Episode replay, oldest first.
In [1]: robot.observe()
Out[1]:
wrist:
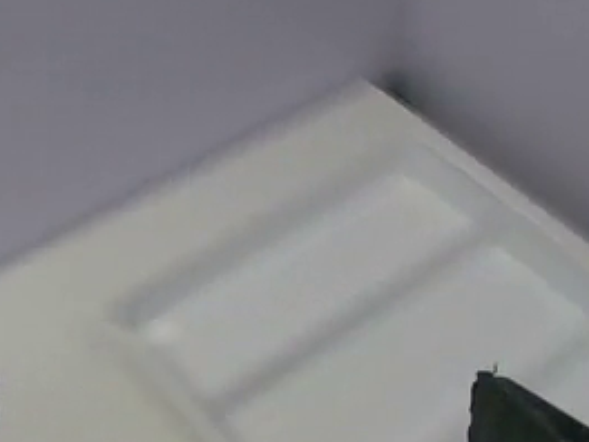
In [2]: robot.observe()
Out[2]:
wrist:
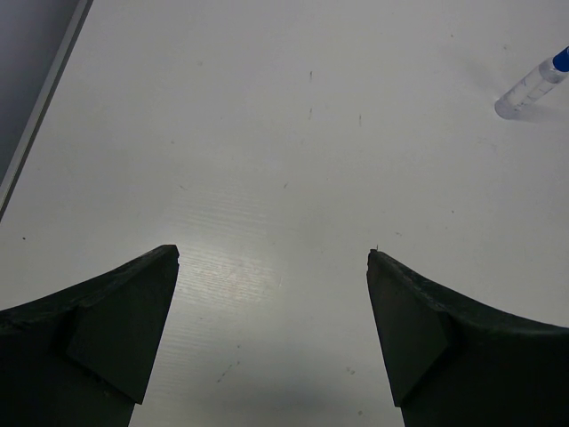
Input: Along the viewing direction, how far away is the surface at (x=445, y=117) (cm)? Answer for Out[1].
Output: 74.4 cm.
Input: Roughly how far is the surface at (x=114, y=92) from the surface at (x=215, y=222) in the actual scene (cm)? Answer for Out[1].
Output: 11.2 cm.
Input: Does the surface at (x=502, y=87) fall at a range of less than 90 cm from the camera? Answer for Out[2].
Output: Yep.
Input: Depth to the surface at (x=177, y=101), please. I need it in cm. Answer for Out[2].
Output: 42.2 cm.
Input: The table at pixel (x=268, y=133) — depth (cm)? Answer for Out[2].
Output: 42.3 cm.
